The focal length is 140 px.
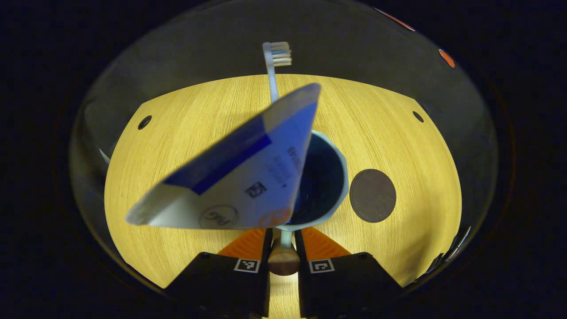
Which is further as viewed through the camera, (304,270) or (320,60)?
(320,60)

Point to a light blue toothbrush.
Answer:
[271, 75]

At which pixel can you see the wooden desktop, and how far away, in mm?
(177, 146), 256 mm

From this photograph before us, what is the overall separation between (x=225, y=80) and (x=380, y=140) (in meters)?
0.43

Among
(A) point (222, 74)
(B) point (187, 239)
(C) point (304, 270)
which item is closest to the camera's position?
(C) point (304, 270)

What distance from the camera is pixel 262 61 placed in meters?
0.26

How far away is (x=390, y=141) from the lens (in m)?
0.28

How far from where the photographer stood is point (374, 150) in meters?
0.27

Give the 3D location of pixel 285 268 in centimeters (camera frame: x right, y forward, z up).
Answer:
(0.2, 6.3, -7.2)

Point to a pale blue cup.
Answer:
(333,195)

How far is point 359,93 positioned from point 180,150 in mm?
491

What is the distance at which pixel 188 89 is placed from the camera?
11.29 inches

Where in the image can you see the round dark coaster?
(372, 195)

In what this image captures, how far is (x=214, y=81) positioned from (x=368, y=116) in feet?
1.41

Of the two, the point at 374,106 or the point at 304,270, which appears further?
the point at 374,106

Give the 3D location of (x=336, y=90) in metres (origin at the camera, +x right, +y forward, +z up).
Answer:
(0.142, 0.311, 0.220)

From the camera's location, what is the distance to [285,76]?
30.2cm

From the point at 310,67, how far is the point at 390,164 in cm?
32.9

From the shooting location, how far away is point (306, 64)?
0.860ft

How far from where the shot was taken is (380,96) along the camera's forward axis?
0.33 metres

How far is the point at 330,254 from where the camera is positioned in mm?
70
